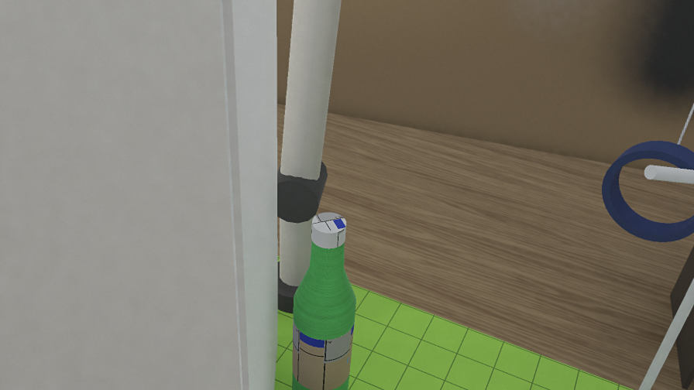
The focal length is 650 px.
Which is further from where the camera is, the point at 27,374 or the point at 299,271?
the point at 299,271

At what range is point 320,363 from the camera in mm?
625

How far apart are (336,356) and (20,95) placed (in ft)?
1.440

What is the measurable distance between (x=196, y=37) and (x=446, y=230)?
2233mm

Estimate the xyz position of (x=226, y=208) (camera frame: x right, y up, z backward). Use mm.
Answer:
(-52, -6, -281)

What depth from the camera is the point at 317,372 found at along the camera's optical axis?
633mm

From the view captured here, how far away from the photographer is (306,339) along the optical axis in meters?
0.612

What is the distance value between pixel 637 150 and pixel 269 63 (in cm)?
33.9

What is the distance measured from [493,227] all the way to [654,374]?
6.309ft

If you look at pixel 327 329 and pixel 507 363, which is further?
pixel 507 363

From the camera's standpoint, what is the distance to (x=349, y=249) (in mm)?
2295

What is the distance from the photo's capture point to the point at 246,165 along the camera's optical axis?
311mm

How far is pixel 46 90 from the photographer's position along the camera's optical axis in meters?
0.247

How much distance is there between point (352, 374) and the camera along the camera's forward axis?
0.719 meters

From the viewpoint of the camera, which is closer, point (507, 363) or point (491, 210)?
point (507, 363)

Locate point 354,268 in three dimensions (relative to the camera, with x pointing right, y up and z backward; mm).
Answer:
(25, -251, -2216)

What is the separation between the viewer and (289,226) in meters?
0.728
